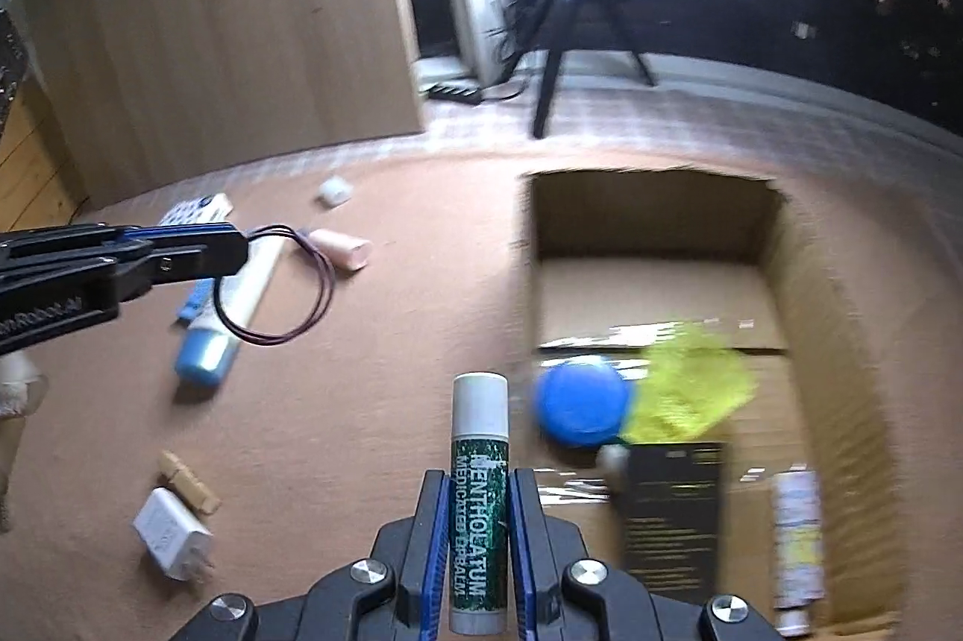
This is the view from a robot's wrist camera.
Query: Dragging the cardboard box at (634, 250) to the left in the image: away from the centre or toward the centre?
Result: Toward the centre
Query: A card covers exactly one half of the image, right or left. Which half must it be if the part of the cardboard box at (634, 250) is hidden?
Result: Right
